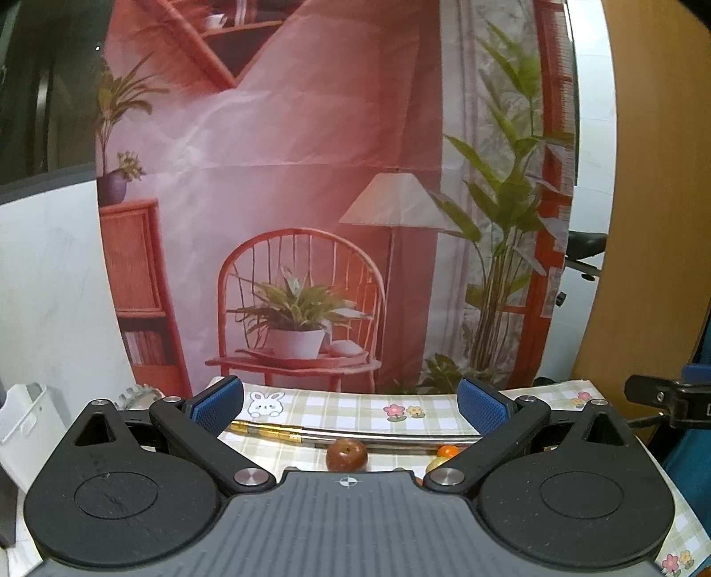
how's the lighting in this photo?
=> bright and fairly even
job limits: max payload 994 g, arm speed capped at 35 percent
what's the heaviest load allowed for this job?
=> the max payload is 994 g.
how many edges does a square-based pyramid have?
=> a square-based pyramid has eight edges.
Looking at this photo, what's the depth of the printed backdrop at (310, 199) in cm?
=> 74.7 centimeters
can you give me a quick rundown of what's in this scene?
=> a gripper with blue pads is facing a table with a patterned cloth, where some fruit and a shiny metal rod are sitting. behind the table hangs a big backdrop printed with a pinkish room, including a chair, a lamp and plants. there's a white wall on the left and a wood-coloured panel on the right.
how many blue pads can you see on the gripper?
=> two
Checking: how far is point (446, 69) from my camera right now in cm?
=> 63.5 centimeters
